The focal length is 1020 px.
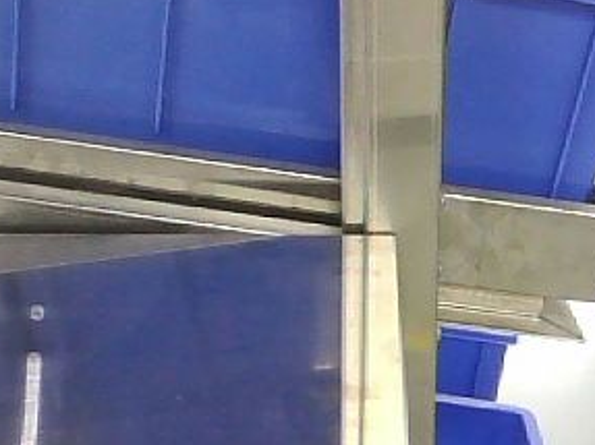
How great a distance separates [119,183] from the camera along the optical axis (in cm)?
72.0

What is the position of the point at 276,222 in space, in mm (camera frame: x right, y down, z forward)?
(-14, 0, 696)

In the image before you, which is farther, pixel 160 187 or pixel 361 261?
pixel 160 187

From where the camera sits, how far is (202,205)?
0.713 m

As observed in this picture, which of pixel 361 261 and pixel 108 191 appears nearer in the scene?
pixel 361 261

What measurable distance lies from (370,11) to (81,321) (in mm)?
250

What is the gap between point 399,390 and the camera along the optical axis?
0.477 m

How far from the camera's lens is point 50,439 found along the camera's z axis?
1.421 ft

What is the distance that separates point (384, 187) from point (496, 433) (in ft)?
2.242

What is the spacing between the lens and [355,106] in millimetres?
645

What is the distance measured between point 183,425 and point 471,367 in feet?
3.343

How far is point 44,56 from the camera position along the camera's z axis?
74.0 centimetres

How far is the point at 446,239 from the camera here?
2.399 feet

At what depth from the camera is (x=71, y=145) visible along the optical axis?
2.328 feet

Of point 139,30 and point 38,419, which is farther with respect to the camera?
point 139,30

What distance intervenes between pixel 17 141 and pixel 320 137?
0.678 feet

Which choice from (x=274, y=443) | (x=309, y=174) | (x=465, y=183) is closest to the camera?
(x=274, y=443)

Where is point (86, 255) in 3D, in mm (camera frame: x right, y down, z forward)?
(-129, 21, 643)

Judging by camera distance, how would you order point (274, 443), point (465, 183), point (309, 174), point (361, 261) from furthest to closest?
point (465, 183), point (309, 174), point (361, 261), point (274, 443)

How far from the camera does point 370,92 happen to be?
2.096 feet

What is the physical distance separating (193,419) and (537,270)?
362 millimetres

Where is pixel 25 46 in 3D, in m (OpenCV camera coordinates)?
(-0.187, -0.121, 0.738)

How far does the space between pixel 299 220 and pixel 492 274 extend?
150 millimetres
